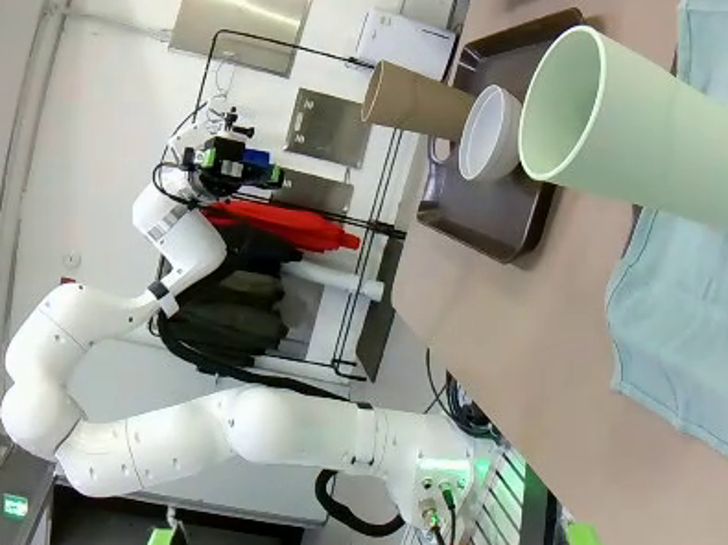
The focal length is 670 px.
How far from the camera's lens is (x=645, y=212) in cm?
47.3

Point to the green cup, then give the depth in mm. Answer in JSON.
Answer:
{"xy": [649, 137], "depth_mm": 311}

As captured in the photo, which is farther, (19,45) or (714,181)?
(19,45)

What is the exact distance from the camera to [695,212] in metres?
0.348

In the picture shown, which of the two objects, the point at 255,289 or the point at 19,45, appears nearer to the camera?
the point at 19,45

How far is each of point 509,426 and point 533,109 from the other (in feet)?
1.235

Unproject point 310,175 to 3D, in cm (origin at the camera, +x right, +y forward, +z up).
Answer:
(-34.7, 434.7, 63.6)

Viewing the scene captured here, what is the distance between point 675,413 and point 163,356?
4260 millimetres

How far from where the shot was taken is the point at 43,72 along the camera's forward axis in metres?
3.667

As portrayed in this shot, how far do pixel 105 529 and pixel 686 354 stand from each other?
5.084 m

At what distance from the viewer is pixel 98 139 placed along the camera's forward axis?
398.1 centimetres

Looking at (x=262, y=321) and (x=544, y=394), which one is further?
(x=262, y=321)

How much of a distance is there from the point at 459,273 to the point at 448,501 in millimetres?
350

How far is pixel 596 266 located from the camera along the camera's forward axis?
0.565 metres

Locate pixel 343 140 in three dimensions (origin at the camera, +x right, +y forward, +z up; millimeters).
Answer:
(-132, 4344, 867)

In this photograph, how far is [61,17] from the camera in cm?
374.6

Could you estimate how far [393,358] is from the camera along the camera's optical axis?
4027mm

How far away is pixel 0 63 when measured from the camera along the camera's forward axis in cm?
318.2
